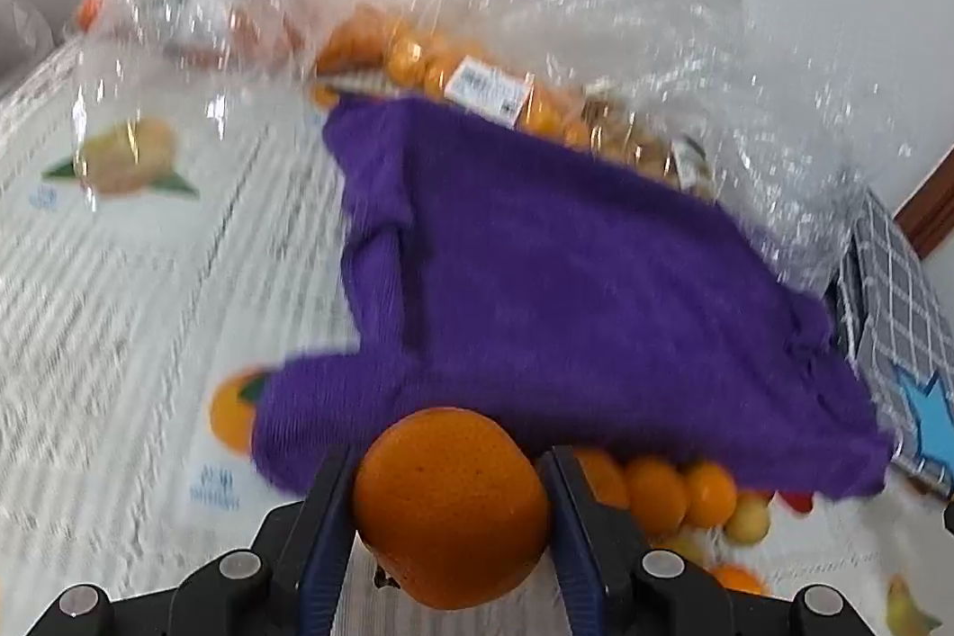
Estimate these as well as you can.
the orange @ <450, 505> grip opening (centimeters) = 4
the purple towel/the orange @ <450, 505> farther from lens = purple towel
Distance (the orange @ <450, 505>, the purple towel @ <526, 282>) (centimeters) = 21
